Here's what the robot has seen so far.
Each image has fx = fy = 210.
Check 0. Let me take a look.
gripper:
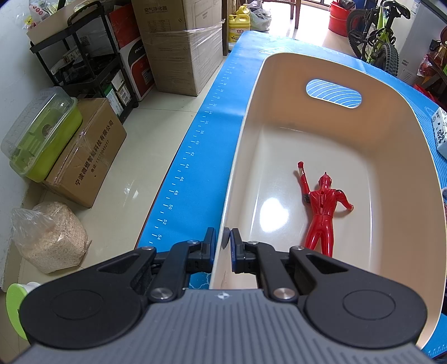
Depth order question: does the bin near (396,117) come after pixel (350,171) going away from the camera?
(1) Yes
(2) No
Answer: (2)
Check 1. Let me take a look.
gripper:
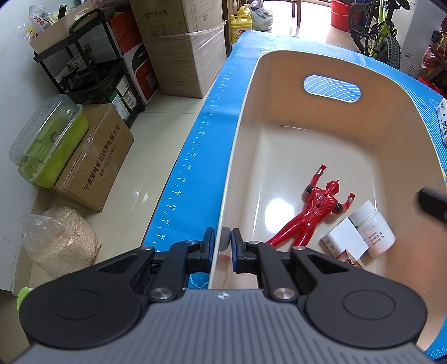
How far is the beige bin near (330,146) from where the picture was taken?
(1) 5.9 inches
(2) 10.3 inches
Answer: (2)
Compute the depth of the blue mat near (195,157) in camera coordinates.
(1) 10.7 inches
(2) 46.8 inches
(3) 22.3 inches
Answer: (1)
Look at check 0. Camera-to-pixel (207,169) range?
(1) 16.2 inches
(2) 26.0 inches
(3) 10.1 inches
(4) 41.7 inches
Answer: (3)
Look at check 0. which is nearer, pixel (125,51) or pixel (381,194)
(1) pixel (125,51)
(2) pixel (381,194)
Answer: (2)
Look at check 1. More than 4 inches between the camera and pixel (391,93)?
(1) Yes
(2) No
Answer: (1)
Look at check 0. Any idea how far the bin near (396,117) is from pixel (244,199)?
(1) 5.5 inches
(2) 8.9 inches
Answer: (2)
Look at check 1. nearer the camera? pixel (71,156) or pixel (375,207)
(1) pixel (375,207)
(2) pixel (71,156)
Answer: (1)
